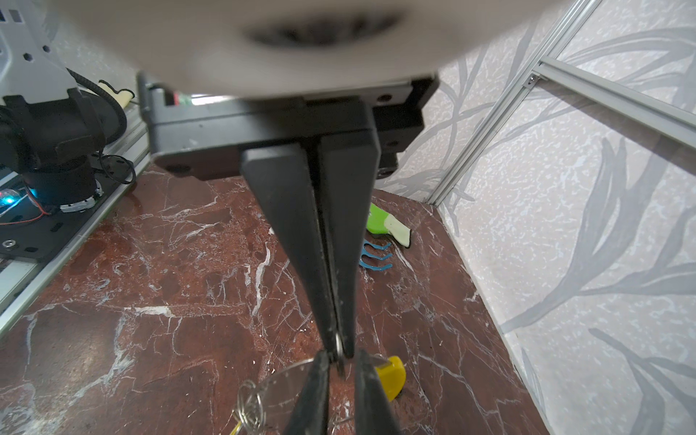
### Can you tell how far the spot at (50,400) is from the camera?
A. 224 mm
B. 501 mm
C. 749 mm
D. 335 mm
A

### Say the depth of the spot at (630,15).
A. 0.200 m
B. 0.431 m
B

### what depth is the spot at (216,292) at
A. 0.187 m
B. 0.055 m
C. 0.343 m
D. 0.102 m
C

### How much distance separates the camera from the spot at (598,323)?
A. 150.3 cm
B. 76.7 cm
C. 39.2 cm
C

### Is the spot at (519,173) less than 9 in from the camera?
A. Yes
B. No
B

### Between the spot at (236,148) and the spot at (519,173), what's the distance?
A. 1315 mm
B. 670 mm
B

